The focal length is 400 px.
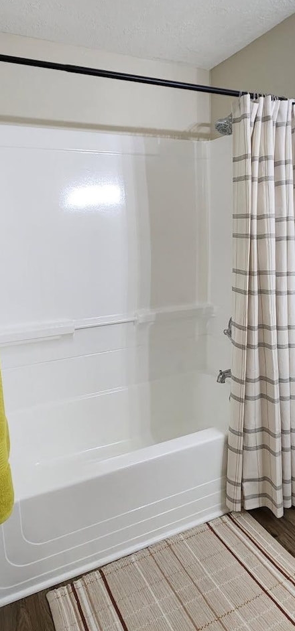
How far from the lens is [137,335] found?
248 centimetres

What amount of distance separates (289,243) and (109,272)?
1.02m

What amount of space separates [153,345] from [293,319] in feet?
3.16

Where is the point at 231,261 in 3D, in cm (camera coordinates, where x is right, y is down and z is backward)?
(50, -33, -237)

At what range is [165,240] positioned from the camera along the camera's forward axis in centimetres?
245

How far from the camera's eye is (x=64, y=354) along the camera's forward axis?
2270mm

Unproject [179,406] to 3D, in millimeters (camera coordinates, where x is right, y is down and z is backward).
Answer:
(203, 578, -2622)

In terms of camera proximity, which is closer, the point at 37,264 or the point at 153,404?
the point at 37,264

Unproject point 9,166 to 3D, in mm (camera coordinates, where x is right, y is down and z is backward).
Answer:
(-692, -753, -1983)

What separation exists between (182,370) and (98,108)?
5.44 feet

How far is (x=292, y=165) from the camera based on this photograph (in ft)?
5.72

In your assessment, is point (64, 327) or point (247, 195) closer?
point (247, 195)

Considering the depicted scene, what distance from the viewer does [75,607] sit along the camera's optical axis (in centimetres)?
157

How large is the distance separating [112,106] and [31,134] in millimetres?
523

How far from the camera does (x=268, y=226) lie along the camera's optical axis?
170 cm

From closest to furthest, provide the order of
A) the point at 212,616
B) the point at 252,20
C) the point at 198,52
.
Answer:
1. the point at 212,616
2. the point at 252,20
3. the point at 198,52

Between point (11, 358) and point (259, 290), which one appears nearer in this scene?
point (259, 290)

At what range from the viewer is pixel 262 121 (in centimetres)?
165

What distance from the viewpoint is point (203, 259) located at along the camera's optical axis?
260 centimetres

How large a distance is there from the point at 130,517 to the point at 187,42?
2.35m

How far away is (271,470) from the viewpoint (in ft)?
6.36

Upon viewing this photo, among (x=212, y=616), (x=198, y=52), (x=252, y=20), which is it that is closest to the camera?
(x=212, y=616)

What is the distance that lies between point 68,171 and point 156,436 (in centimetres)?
165
